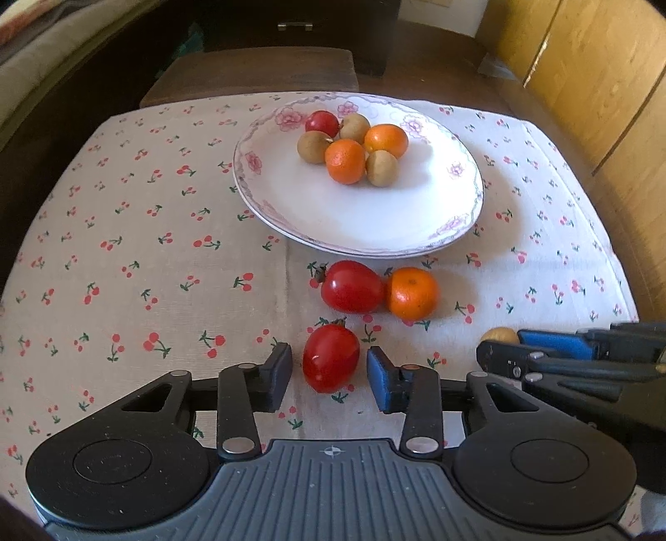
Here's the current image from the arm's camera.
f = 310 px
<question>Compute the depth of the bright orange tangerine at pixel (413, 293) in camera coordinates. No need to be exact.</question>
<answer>17 centimeters.</answer>
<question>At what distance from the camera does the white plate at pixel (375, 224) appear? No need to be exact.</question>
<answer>22 centimeters.</answer>
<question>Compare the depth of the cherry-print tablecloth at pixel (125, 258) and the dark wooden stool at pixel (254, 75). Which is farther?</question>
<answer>The dark wooden stool.</answer>
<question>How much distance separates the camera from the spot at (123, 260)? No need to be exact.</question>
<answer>19 centimeters.</answer>
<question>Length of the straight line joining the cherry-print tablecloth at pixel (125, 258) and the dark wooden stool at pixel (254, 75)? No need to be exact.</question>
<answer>28 centimeters.</answer>
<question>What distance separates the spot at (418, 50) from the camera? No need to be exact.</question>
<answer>99 centimeters.</answer>
